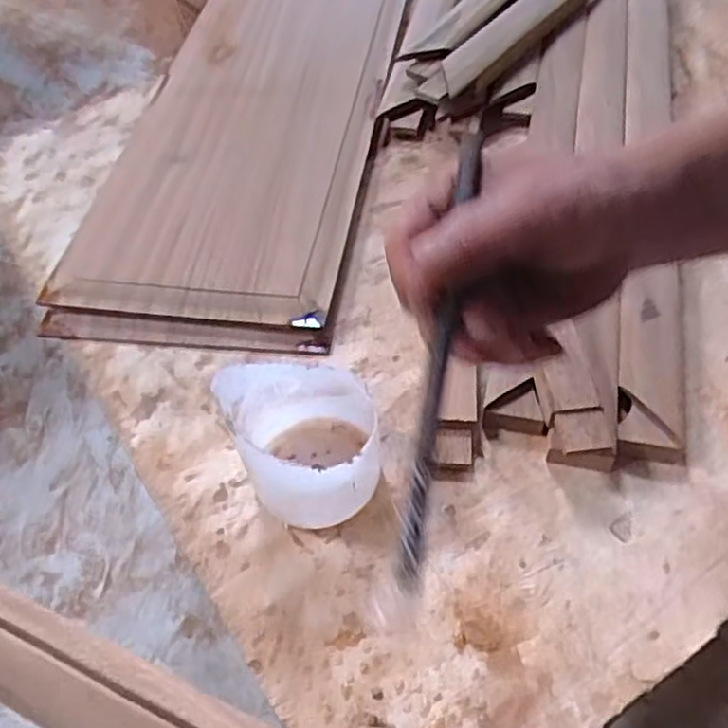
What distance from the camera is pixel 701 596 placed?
470mm

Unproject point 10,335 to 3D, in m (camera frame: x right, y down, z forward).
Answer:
(-0.771, -0.063, 1.566)

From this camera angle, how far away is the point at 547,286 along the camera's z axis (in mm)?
306

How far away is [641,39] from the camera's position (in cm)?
84.5

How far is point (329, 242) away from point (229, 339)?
14.0 centimetres

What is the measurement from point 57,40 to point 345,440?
2.15 meters

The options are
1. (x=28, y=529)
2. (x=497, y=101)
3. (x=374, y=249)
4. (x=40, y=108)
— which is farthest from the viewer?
(x=40, y=108)

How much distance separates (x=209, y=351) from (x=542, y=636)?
0.35m

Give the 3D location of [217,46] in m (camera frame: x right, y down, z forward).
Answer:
(-0.175, -0.379, 0.858)

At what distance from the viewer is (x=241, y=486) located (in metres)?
0.54

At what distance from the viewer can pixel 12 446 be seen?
141.0 centimetres

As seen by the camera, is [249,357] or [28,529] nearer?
[249,357]

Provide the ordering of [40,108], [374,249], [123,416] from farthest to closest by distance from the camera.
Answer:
[40,108], [374,249], [123,416]

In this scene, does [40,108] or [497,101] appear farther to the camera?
[40,108]

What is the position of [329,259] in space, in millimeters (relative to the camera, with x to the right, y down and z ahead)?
(-32, -97, 666)

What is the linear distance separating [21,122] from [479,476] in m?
1.99

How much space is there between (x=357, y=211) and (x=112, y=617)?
2.887 ft

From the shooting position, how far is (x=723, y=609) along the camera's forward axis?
465mm

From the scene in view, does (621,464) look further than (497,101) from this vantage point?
No

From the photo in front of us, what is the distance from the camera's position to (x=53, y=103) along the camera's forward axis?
209.9cm

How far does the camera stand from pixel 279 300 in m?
0.62

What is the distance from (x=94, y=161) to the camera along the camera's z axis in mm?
791

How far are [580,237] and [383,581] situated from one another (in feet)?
0.96
